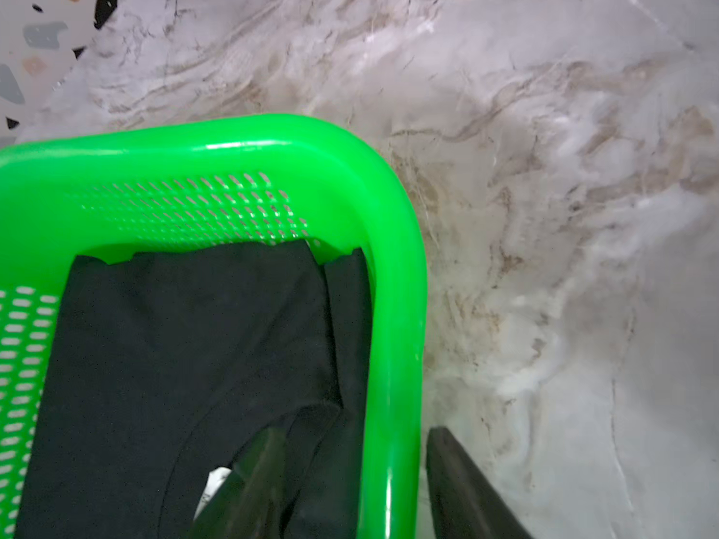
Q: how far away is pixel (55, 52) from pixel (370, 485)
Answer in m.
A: About 0.511 m.
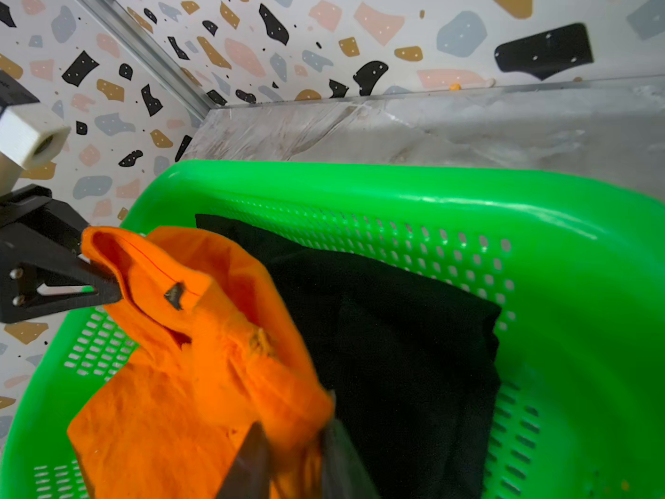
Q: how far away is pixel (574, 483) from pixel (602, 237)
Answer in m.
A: About 0.095 m.
